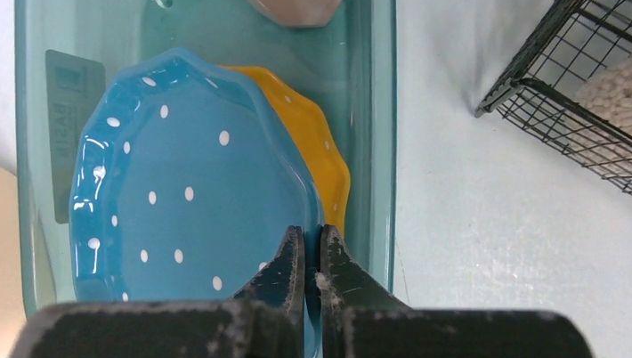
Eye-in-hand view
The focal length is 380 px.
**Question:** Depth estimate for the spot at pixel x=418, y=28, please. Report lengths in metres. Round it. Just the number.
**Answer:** 0.28

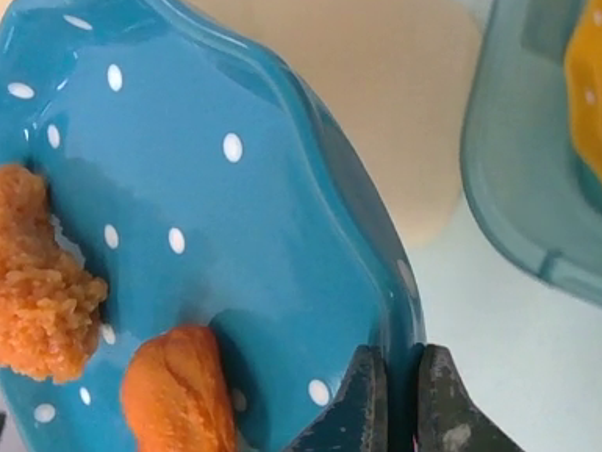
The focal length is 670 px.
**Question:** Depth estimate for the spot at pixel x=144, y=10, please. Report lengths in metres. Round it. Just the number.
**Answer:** 0.18

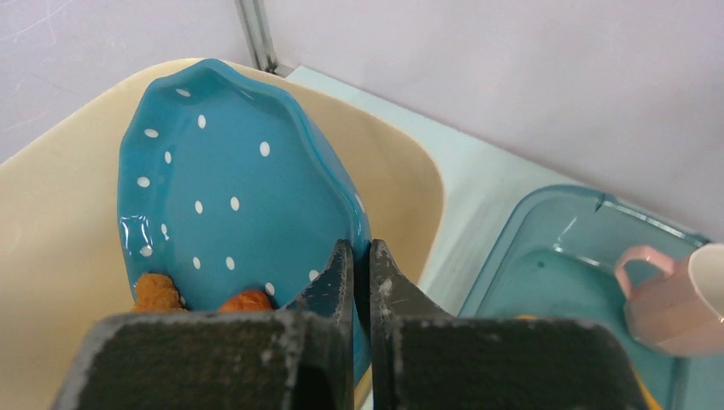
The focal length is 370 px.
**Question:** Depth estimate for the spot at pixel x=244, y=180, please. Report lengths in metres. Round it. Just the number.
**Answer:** 0.18

